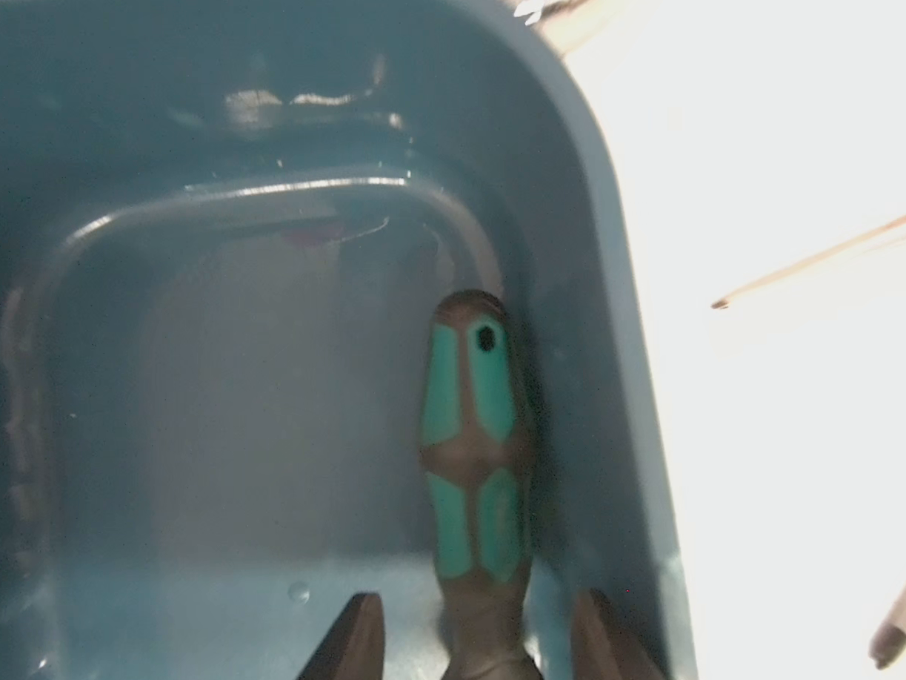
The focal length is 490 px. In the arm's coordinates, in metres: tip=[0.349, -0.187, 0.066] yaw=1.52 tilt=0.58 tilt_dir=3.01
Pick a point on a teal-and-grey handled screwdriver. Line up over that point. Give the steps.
Teal-and-grey handled screwdriver: at (478, 443)
Spot straight below the gripper: (445, 562)
Gap right in the image ≈ 0.008 m
Gap up in the image ≈ 0.025 m
Image right, in the arm's axes = (cos(yaw), sin(yaw)) = (cos(1.52), sin(1.52)) = (0.051, 0.999)
Image up, in the arm's axes = (-sin(yaw), cos(yaw)) = (-0.999, 0.051)
Move = gap right × image right + gap up × image up = 0.008 × (0.051, 0.999) + 0.025 × (-0.999, 0.051) = (-0.025, 0.009) m
Target = tip + move = (0.349, -0.187) + (-0.025, 0.009) = (0.324, -0.178) m
Distance to move = √((-0.025)² + 0.009²) = 0.027 m
Lined up to begin with (within 0.02 m)? 0.027 ≥ 0.02, so no
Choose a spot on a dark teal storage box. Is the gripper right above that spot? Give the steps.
Dark teal storage box: at (102, 211)
Spot straight below the gripper: (445, 562)
Gap right in the image ≈ -0.094 m
Gap up in the image ≈ 0.083 m
Image right, in the arm's axes = (cos(yaw), sin(yaw)) = (cos(1.52), sin(1.52)) = (0.051, 0.999)
Image up, in the arm's axes = (-sin(yaw), cos(yaw)) = (-0.999, 0.051)
Move = gap right × image right + gap up × image up = -0.094 × (0.051, 0.999) + 0.083 × (-0.999, 0.051) = (-0.088, -0.090) m
Target = tip + move = (0.349, -0.187) + (-0.088, -0.090) = (0.261, -0.277) m
Distance to move = √((-0.088)² + (-0.090)²) = 0.126 m
Lined up (within 0.02 m)? 0.126 ≥ 0.02, so no
